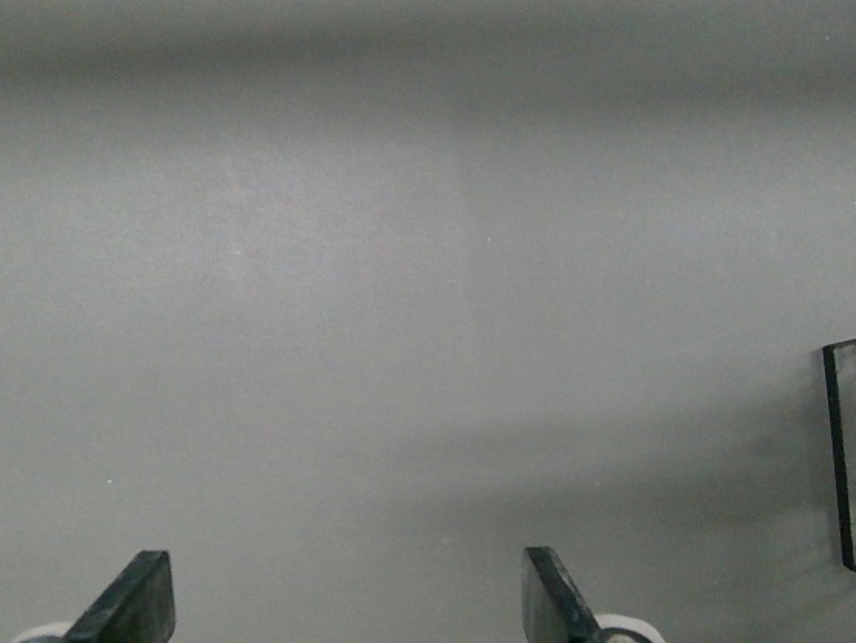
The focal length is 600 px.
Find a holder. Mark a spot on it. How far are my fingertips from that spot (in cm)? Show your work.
Where the fingertips would meet: pixel (349, 588), depth ~ 16.4 cm
Holder: pixel (850, 448), depth ~ 57.8 cm
Ahead = object depth - fingertip depth = 57.8 - 16.4 = 41.4 cm
Right of the fingertips ~ 46.1 cm
Down from the fingertips ~ 2.2 cm
Total distance = sqrt(ahead**2 + right**2 + down**2) = sqrt(41.4**2 + 46.1**2 + 2.2**2) = 62.0 cm
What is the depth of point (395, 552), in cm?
58.3
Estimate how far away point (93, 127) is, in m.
0.541
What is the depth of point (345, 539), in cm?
58.1
